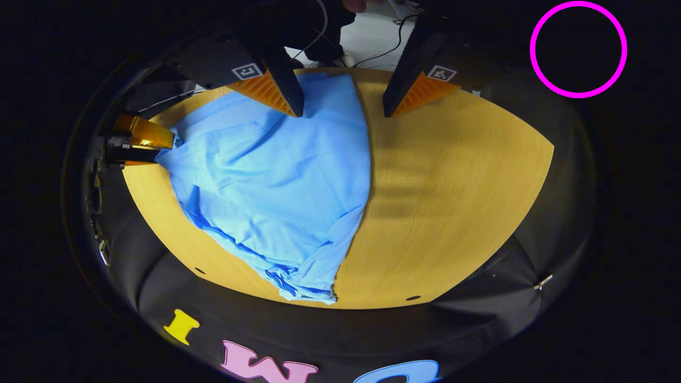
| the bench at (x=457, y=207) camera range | 19 cm |
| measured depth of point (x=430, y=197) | 19 cm |
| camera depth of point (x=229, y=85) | 7 cm |
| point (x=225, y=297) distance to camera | 44 cm |
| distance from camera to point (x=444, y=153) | 15 cm |
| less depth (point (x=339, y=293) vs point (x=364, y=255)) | point (x=364, y=255) |
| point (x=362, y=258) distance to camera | 27 cm |
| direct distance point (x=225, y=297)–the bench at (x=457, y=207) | 85 cm |
